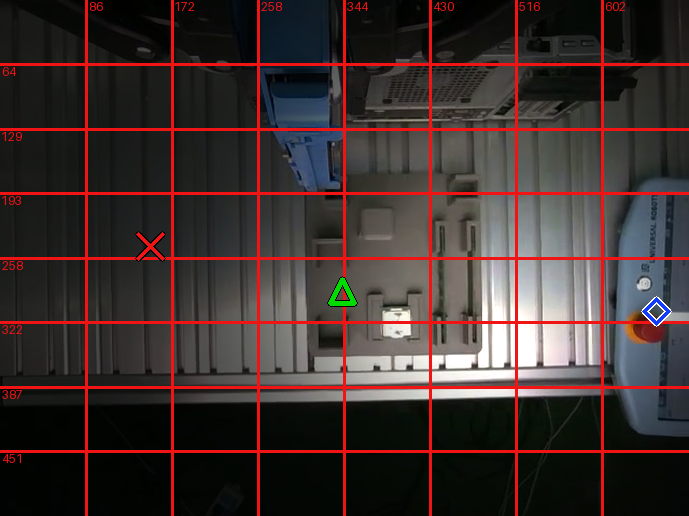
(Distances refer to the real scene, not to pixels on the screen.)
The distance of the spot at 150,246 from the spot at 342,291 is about 24.4 cm.
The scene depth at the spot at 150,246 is 52.2 cm.
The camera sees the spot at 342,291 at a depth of 51.2 cm.
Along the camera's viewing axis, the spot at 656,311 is 48.0 cm out.
